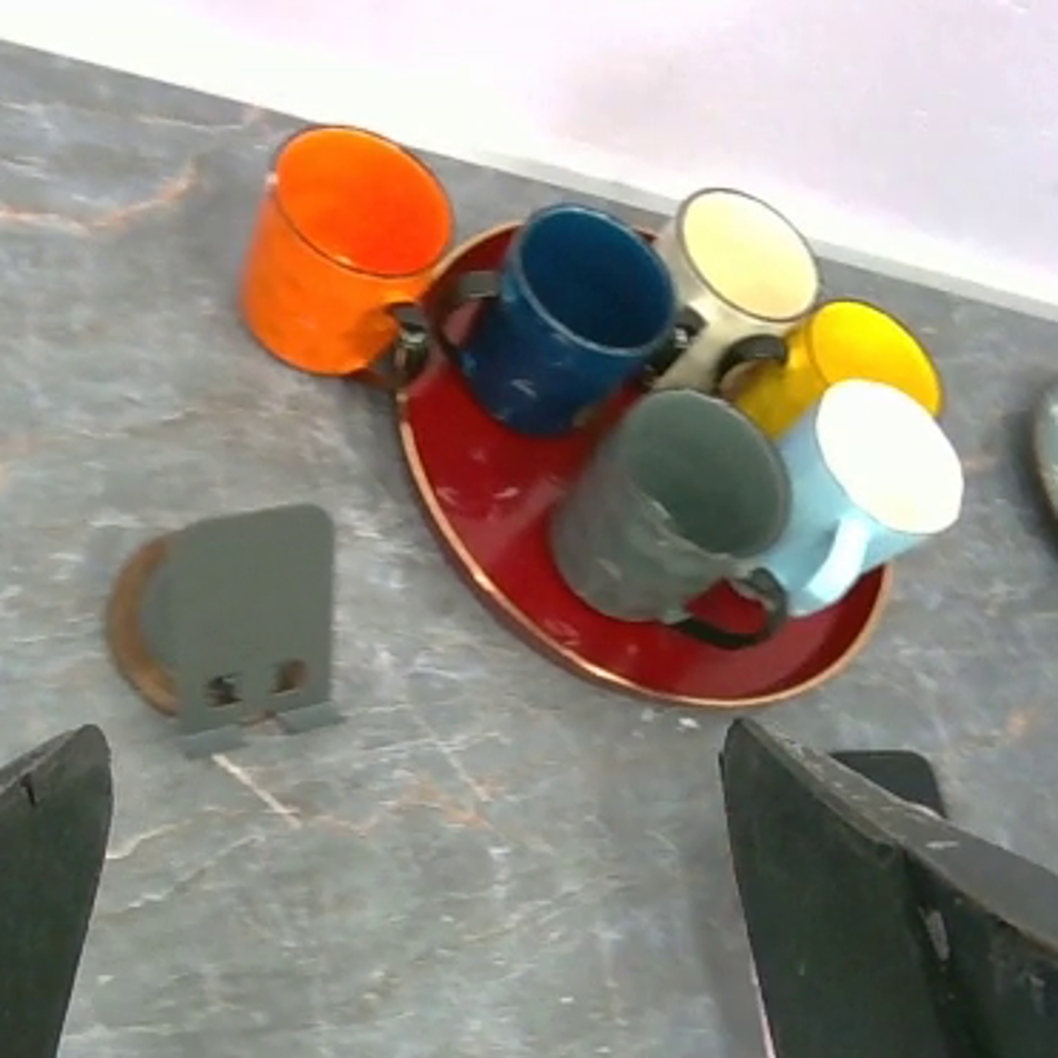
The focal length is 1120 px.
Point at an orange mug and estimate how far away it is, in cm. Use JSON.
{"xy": [352, 226], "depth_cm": 54.5}
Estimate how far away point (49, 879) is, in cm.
12.6
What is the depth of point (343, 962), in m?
0.45
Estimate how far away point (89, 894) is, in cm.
14.3
